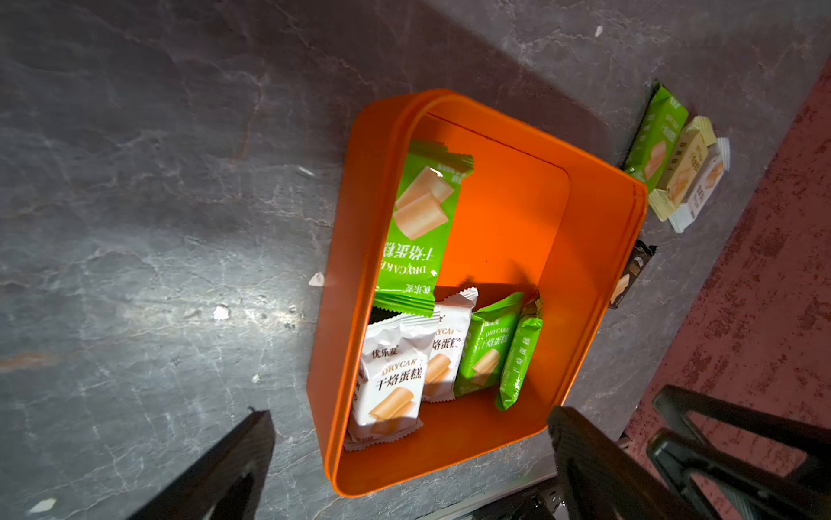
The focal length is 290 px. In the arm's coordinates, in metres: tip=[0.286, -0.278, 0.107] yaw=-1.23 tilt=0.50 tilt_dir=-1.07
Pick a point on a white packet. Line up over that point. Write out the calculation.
White packet: pixel (454, 309)
Spot straight below the gripper: (335, 291)
Offset right in the image ≈ 0.074 m
Offset up in the image ≈ -0.024 m
Image right, in the arm's axes = (cos(yaw), sin(yaw)) = (cos(-1.23), sin(-1.23)) = (0.334, -0.942)
Image up, in the arm's axes = (-sin(yaw), cos(yaw)) = (0.942, 0.334)
Move = offset right × image right + offset up × image up = 0.074 × (0.334, -0.942) + (-0.024) × (0.942, 0.334) = (0.002, -0.078) m
Goal = tip + move = (0.286, -0.278) + (0.002, -0.078) = (0.288, -0.356) m
Distance to move = √(0.002² + (-0.078)²) = 0.078 m
Already lined up (within 0.02 m)? 0.078 ≥ 0.02, so no
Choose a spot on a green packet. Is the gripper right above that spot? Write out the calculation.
Green packet: pixel (436, 170)
Spot straight below the gripper: (335, 291)
Offset right in the image ≈ 0.046 m
Offset up in the image ≈ 0.066 m
Image right, in the arm's axes = (cos(yaw), sin(yaw)) = (cos(-1.23), sin(-1.23)) = (0.334, -0.942)
Image up, in the arm's axes = (-sin(yaw), cos(yaw)) = (0.942, 0.334)
Move = offset right × image right + offset up × image up = 0.046 × (0.334, -0.942) + 0.066 × (0.942, 0.334) = (0.078, -0.021) m
Goal = tip + move = (0.286, -0.278) + (0.078, -0.021) = (0.364, -0.299) m
Distance to move = √(0.078² + (-0.021)²) = 0.081 m
Lined up (within 0.02 m)? 0.081 ≥ 0.02, so no
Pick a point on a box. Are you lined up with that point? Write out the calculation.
Box: pixel (549, 212)
Spot straight below the gripper: (335, 291)
Offset right in the image ≈ 0.174 m
Offset up in the image ≈ 0.025 m
Image right, in the arm's axes = (cos(yaw), sin(yaw)) = (cos(-1.23), sin(-1.23)) = (0.334, -0.942)
Image up, in the arm's axes = (-sin(yaw), cos(yaw)) = (0.942, 0.334)
Move = offset right × image right + offset up × image up = 0.174 × (0.334, -0.942) + 0.025 × (0.942, 0.334) = (0.082, -0.156) m
Goal = tip + move = (0.286, -0.278) + (0.082, -0.156) = (0.368, -0.434) m
Distance to move = √(0.082² + (-0.156)²) = 0.176 m
Lined up (within 0.02 m)? 0.176 ≥ 0.02, so no
